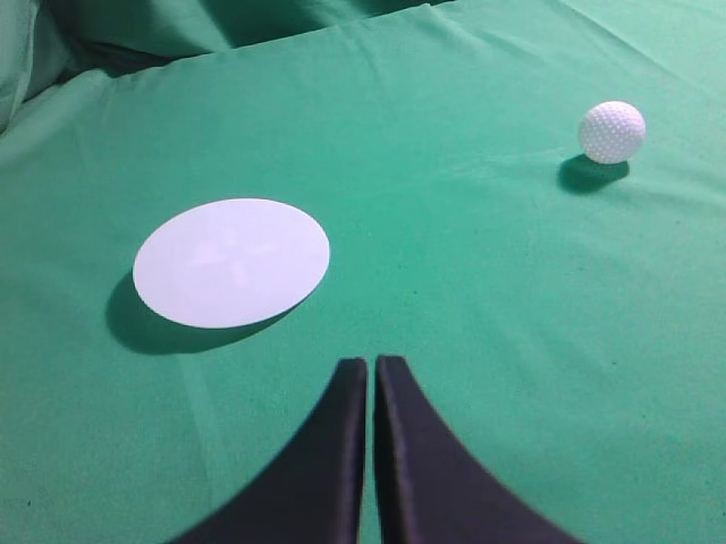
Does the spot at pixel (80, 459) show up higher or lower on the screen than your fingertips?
Lower.
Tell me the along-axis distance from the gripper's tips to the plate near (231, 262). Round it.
22 cm.
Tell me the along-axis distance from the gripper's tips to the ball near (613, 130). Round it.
26 cm.
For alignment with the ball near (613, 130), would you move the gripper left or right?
Right.
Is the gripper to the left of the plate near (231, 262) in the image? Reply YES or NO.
NO.
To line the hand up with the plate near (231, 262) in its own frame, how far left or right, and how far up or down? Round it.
Left 9 cm, down 6 cm.
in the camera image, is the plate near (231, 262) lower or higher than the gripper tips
Higher.
